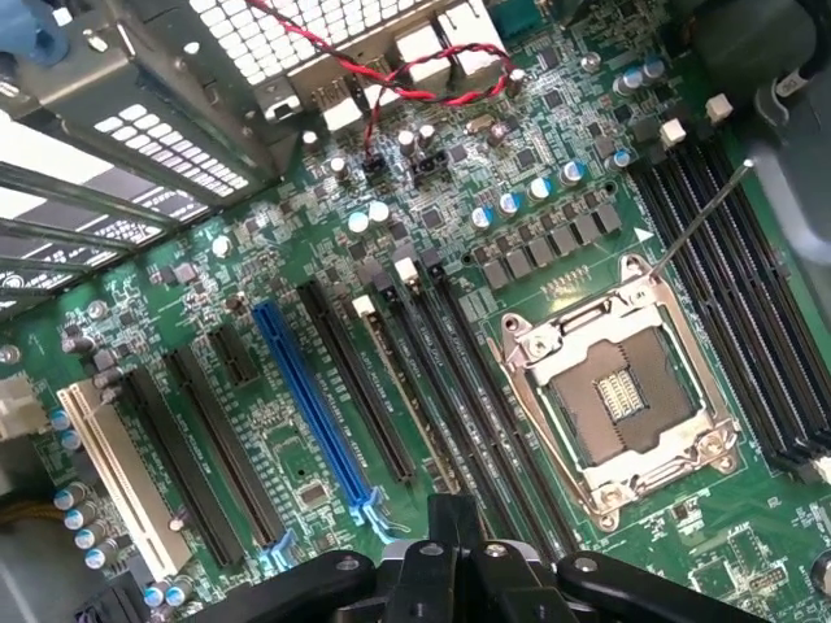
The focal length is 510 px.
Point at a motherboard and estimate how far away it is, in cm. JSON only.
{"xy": [446, 318], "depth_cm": 21.6}
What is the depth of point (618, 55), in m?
0.213
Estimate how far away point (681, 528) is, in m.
0.220
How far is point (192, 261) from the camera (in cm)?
21.5
